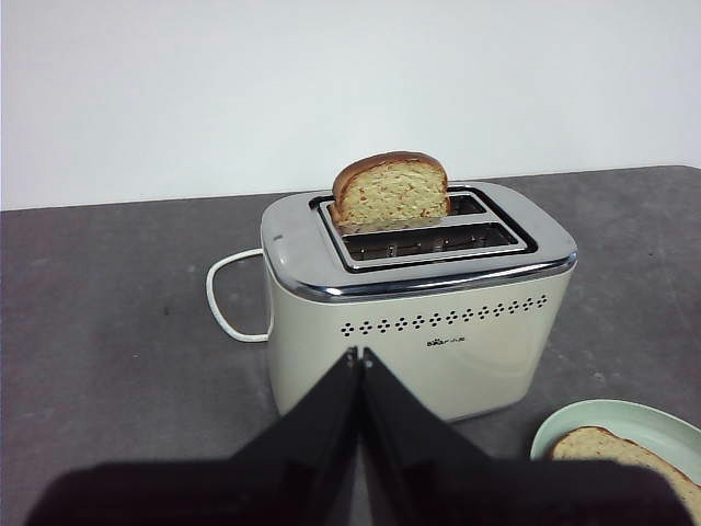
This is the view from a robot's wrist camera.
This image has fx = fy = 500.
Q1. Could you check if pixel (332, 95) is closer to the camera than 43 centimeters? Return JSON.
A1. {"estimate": false}

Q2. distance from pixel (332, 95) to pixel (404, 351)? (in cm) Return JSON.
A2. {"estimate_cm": 53.8}

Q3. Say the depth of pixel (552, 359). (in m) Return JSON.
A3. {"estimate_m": 0.555}

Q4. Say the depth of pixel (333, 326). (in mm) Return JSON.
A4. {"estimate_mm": 353}

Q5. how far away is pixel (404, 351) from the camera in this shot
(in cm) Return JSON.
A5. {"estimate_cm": 38.2}

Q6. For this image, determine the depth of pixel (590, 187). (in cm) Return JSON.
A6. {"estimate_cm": 93.6}

